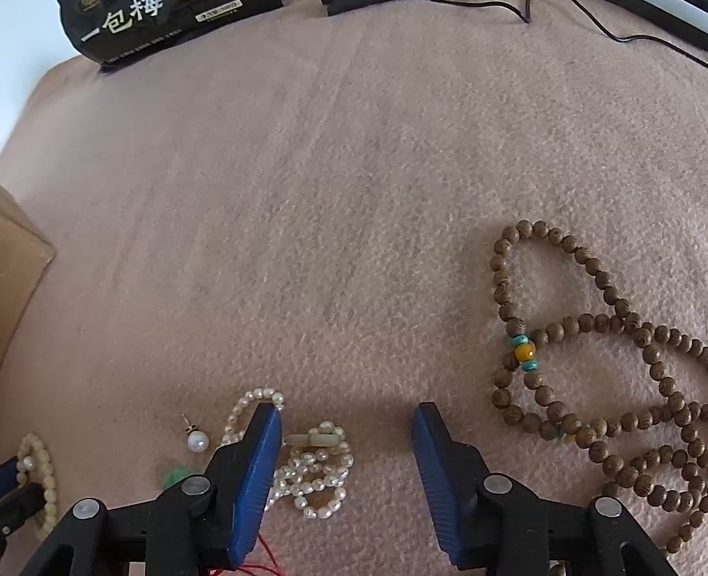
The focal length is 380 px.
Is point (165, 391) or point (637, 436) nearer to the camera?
point (637, 436)

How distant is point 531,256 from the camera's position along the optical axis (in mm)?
131

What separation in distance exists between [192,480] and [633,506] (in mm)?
135

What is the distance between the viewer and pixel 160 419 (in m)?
0.138

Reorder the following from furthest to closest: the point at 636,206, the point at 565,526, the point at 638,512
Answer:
the point at 636,206
the point at 638,512
the point at 565,526

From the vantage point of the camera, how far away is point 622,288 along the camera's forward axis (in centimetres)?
11.8

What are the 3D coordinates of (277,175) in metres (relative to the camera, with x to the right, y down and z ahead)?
(-0.036, -0.055, 0.176)

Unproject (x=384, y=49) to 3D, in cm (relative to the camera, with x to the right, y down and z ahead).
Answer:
(1.9, -14.9, 20.4)

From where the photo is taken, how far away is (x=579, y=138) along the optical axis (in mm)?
148

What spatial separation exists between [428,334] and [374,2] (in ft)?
0.855

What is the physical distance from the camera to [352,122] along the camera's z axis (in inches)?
7.09

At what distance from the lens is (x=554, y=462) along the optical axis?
0.101 meters

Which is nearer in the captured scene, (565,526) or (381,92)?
(565,526)

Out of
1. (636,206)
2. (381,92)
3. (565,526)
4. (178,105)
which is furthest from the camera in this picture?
(178,105)

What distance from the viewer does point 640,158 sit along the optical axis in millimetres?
137

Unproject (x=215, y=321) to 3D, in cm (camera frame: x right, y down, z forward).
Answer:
(-5.7, 1.3, 15.0)

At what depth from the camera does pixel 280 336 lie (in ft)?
0.463

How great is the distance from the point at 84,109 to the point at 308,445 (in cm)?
40.4

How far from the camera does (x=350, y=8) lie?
0.238 meters

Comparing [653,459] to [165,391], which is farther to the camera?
[165,391]

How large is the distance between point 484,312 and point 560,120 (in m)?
0.111

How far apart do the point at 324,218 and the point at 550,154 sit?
0.106 meters

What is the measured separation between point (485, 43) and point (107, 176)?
26.5cm
